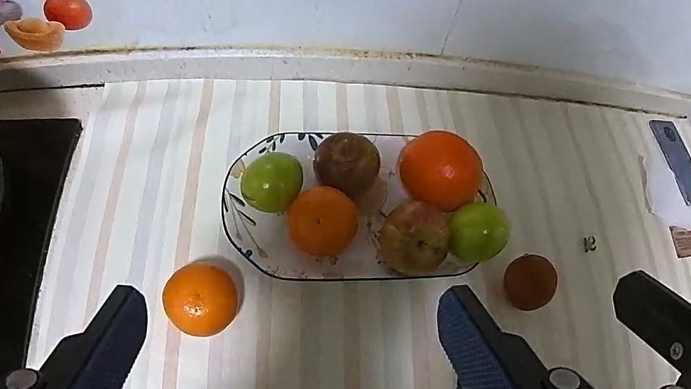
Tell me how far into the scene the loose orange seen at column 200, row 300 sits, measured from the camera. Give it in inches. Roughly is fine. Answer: 13 in
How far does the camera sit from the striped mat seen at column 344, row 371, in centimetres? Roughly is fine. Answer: 35 cm
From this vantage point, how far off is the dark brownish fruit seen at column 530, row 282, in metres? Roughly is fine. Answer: 0.36 m
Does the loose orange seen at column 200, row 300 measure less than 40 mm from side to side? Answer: no
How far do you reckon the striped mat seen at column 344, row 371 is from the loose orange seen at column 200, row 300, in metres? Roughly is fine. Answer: 0.14 m
